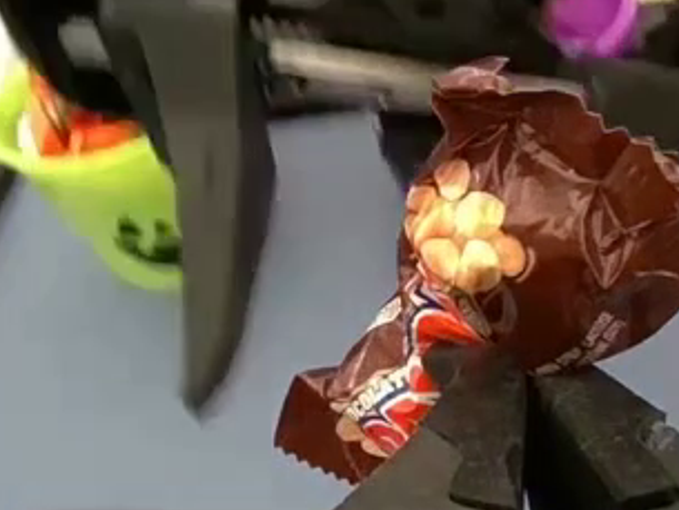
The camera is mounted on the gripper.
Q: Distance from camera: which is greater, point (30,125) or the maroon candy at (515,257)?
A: point (30,125)
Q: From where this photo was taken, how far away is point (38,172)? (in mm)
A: 388mm
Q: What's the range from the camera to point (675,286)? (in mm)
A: 92mm
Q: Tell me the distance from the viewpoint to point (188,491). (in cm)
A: 36.7cm
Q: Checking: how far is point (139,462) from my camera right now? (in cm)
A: 38.6cm
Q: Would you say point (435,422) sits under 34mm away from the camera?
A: nope
